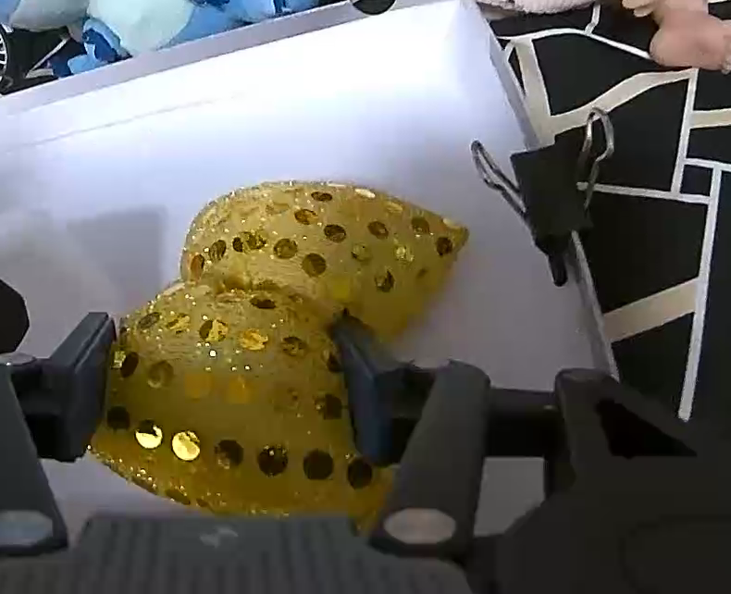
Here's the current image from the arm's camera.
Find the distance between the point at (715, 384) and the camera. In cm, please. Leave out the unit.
16.6

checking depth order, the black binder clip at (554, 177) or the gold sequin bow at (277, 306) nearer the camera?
gold sequin bow

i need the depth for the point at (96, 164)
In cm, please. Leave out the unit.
27.9

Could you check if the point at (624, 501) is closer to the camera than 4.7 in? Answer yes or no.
yes

